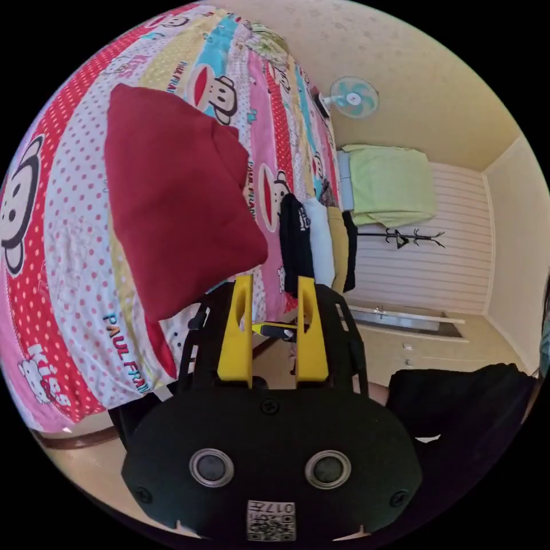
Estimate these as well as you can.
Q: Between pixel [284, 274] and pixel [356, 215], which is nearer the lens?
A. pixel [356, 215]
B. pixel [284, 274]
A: B.
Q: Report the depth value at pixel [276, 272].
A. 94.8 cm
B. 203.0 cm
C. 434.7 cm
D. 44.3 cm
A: D.
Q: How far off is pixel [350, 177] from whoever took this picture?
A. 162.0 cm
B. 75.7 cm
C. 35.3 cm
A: A.
